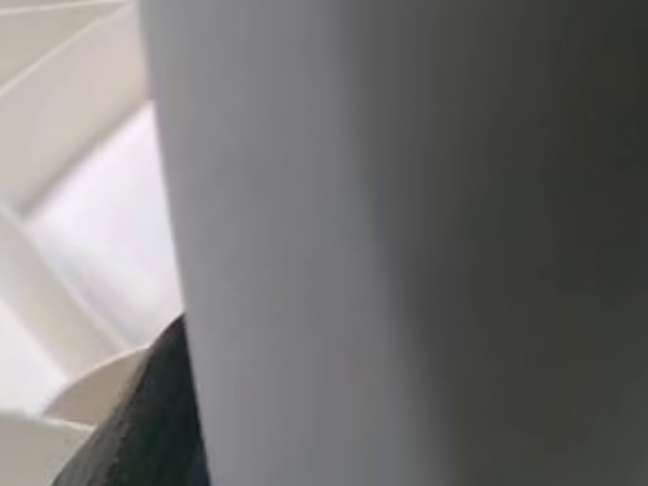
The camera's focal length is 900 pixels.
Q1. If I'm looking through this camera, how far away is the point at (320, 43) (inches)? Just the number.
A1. 2.1

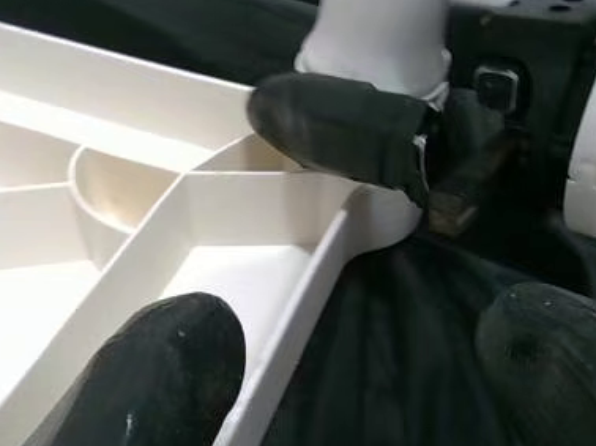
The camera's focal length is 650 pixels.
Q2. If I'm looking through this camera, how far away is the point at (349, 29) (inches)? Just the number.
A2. 7.5

